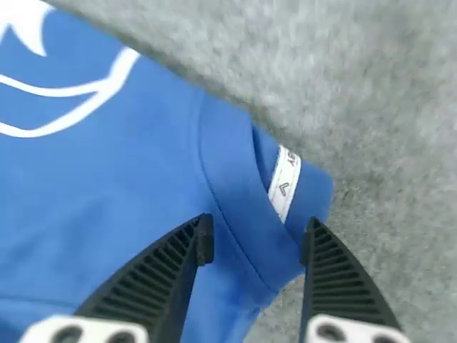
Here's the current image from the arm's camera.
Query: Can you tell me if the white neck label is narrow enough for a gripper that opens to 0.03 m?
Result: yes
Query: Given the location of the white neck label at pixel <284, 181>, what camera-frame translation (left/right, up/down, forward/back) would bring the collar at pixel <228, 165> to it?
Result: right by 0.024 m; down by 0.007 m; forward by 0.003 m
